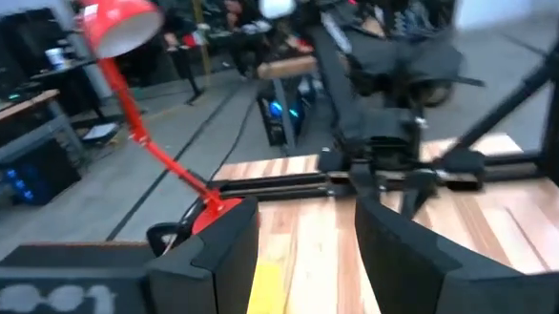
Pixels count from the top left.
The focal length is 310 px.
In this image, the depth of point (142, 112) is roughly 14.9 ft.
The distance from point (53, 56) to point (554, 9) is 18.5 ft.
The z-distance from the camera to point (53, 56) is 10.6 ft.
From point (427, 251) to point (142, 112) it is 16.3 ft.
